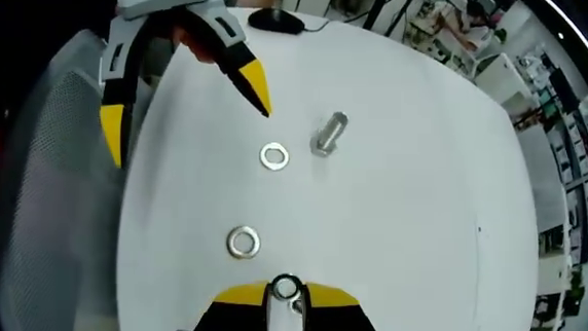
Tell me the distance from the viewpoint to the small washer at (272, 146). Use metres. 0.264 metres
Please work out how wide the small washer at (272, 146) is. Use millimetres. 33 millimetres
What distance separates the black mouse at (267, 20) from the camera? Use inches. 12.7 inches
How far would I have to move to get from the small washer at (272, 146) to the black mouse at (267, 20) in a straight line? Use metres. 0.277 metres
